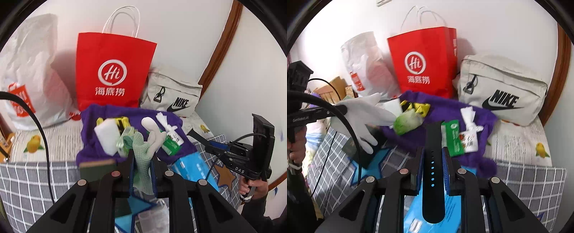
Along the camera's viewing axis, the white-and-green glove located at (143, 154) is 11.3 centimeters out.
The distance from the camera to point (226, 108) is 53.9 centimeters.
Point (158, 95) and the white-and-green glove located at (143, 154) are 34.2 centimeters apart.
